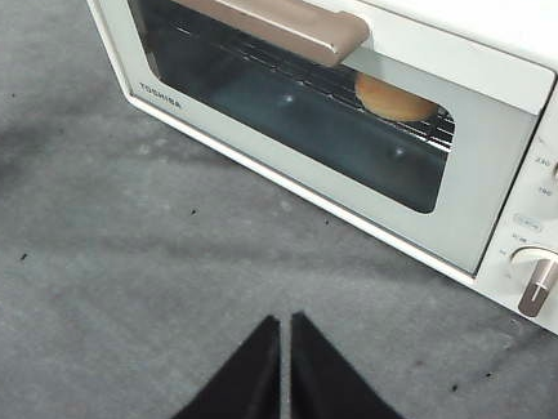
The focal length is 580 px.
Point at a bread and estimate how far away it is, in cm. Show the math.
Location: (384, 99)
Endpoints: (356, 88), (427, 118)
Size in the image = sqrt((427 - 356)^2 + (118 - 88)^2) = 77 px
Real size: about 4.4 cm
Distance from the camera = focal length * real size / size in the image = 580 * 4.4 / 77 = 33.1 cm
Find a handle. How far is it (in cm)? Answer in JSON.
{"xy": [299, 27], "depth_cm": 24.9}
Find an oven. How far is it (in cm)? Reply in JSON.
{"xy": [471, 170], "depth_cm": 28.4}
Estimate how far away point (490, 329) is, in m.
0.364
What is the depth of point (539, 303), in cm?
29.0
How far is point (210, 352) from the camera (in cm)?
36.5
